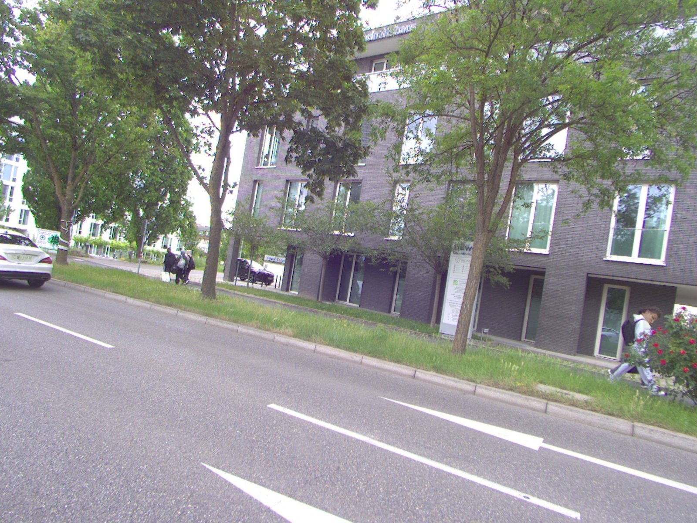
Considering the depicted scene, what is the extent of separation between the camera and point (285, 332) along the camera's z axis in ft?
29.0

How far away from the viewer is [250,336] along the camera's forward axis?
8.81 meters

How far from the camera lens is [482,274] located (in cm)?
894

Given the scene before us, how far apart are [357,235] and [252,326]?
495 inches

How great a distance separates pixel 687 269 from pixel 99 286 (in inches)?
707

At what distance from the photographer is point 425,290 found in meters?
18.9

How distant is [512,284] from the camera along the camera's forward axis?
15262 mm

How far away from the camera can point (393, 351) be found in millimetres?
7889

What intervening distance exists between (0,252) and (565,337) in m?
17.2

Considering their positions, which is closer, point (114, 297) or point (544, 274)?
point (114, 297)

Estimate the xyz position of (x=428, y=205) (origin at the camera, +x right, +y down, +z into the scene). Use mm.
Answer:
(3534, -2362, 19263)

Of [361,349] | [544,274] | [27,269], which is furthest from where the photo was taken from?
[544,274]

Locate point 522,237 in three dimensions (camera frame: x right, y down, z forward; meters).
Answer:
(6.91, -0.92, 17.23)

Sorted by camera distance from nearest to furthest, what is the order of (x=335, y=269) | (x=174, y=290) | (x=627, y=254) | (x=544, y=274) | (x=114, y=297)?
(x=114, y=297) → (x=174, y=290) → (x=627, y=254) → (x=544, y=274) → (x=335, y=269)

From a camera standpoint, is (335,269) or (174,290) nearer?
(174,290)

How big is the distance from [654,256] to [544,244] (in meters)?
3.44

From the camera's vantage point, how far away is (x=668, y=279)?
1415cm

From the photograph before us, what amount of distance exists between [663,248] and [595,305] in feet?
9.91

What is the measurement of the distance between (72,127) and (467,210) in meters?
15.5

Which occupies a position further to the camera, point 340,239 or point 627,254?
point 340,239

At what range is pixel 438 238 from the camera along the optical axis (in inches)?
623

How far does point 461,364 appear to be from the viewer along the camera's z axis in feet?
25.1

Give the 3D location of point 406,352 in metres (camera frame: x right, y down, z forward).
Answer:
(1.06, 1.61, 7.86)
